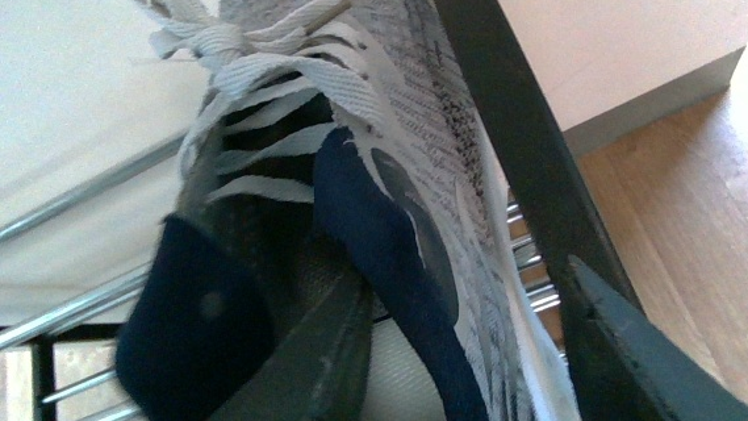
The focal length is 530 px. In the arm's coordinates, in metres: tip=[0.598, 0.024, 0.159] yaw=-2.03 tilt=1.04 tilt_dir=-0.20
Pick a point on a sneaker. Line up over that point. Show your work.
Sneaker: pixel (337, 133)
Spot straight below the gripper: (469, 276)
Offset right in the picture ≈ -0.016 m
Offset up in the picture ≈ 0.022 m
Picture right, in the arm's axes = (cos(yaw), sin(yaw)) = (cos(-2.03), sin(-2.03)) = (-0.443, -0.896)
Picture up, in the arm's axes = (-sin(yaw), cos(yaw)) = (0.896, -0.443)
Move = offset right × picture right + offset up × picture up = -0.016 × (-0.443, -0.896) + 0.022 × (0.896, -0.443) = (0.027, 0.005) m
Goal = tip + move = (0.598, 0.024) + (0.027, 0.005) = (0.625, 0.029) m
Distance to move = √(0.027² + 0.005²) = 0.027 m
Lined up to begin with (within 0.02 m)? 0.027 ≥ 0.02, so no
